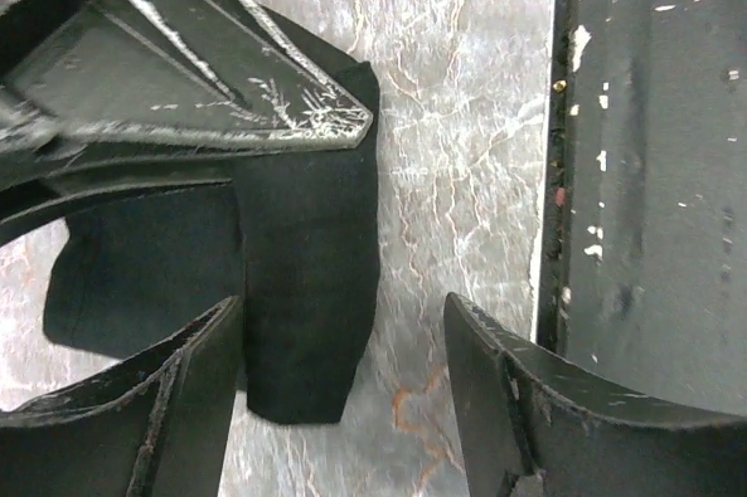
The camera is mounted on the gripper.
For alignment with the underwear at (307, 308), would you move the gripper left or right? Reply in plain English. Answer: From what I can see, left.
